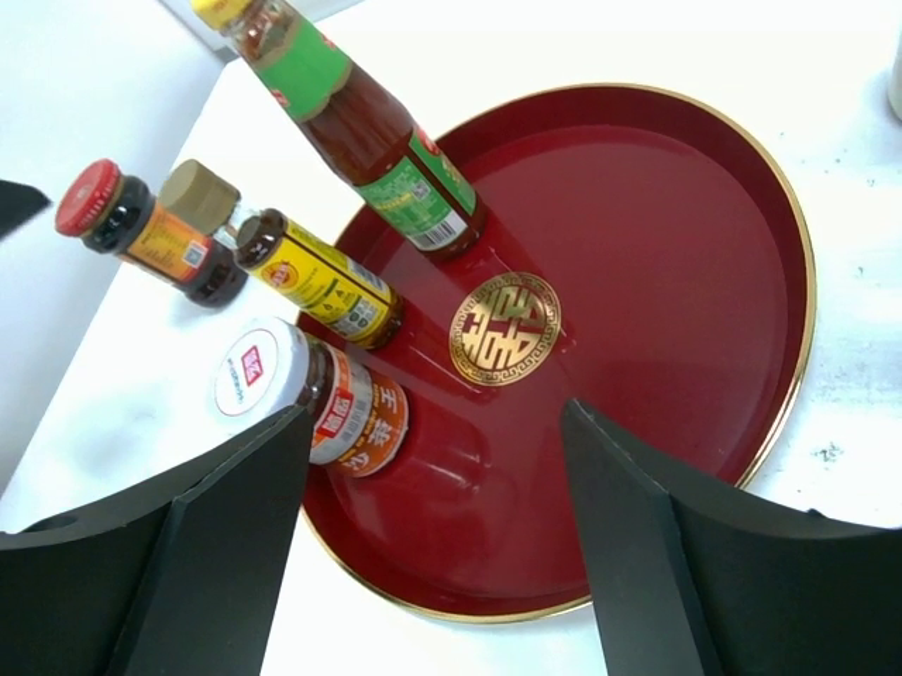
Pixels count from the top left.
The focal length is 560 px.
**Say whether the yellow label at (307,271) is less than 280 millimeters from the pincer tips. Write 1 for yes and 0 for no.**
1

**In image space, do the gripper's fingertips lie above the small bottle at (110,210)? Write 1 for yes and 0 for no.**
0.

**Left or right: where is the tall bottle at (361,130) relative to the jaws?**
left

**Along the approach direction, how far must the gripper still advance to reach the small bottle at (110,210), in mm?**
253 millimeters from the fingertips.

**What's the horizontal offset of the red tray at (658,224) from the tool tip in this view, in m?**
About 0.113 meters to the right, I think.

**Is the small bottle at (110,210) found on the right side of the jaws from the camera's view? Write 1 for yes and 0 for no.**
0

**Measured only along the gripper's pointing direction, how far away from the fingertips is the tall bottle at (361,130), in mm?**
Around 175 millimeters to go.

